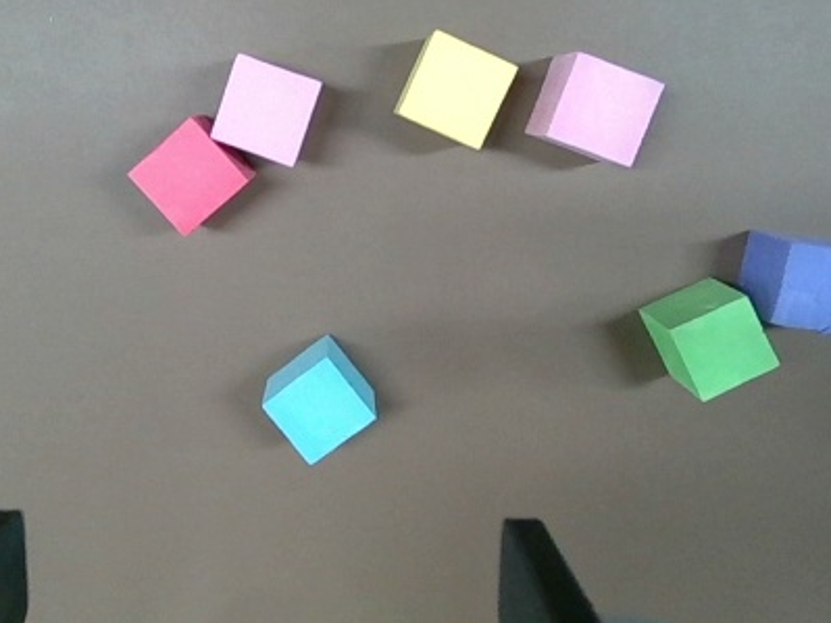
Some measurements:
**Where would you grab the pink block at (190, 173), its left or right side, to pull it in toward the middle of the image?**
right

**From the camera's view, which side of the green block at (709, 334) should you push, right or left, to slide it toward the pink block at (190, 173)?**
right

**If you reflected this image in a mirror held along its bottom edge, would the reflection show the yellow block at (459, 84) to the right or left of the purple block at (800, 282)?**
left

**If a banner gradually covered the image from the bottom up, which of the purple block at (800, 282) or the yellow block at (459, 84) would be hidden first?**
the purple block

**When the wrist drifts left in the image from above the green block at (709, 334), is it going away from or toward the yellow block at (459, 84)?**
toward

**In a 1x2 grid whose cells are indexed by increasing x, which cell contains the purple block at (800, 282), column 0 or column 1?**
column 1

